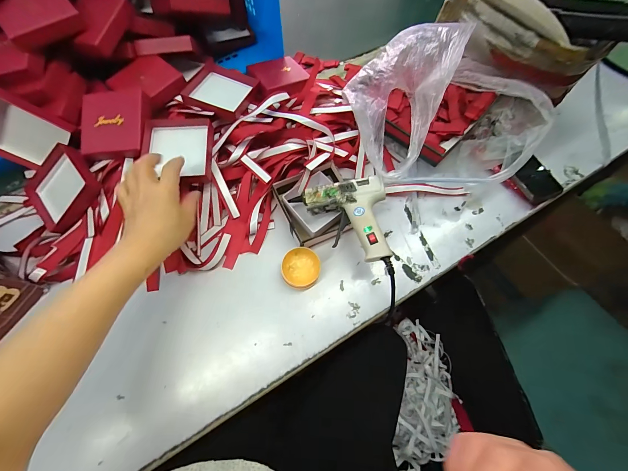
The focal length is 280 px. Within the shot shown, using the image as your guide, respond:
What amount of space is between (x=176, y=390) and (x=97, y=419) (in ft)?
0.286

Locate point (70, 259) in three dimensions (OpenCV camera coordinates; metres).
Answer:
(-0.326, 0.032, 0.370)

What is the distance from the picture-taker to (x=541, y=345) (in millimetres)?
1136

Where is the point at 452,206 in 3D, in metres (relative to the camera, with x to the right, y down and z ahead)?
(0.222, -0.046, 0.441)

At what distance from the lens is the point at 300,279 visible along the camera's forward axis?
14.78 inches

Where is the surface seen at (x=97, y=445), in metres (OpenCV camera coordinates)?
(-0.242, 0.235, 0.308)

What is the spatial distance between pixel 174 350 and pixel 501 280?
3.355ft

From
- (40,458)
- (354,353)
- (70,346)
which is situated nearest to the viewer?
(70,346)

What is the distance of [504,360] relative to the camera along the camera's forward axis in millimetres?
629

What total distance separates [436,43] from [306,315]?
0.399 meters

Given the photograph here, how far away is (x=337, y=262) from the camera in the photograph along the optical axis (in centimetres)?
40.0

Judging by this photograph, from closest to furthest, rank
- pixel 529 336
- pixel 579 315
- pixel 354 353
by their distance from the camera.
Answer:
pixel 354 353
pixel 579 315
pixel 529 336

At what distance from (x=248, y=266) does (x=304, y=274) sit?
8.1 cm

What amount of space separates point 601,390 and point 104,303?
4.958ft

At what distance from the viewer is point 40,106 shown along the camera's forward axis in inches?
15.71

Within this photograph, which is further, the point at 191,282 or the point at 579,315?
the point at 579,315

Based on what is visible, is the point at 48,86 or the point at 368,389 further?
the point at 368,389

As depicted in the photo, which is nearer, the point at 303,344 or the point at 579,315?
the point at 303,344

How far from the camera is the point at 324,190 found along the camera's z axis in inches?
15.06

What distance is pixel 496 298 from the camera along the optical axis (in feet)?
3.431

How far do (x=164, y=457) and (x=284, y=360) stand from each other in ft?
0.536

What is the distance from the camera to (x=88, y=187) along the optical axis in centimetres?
37.0

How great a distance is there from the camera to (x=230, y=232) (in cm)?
40.5
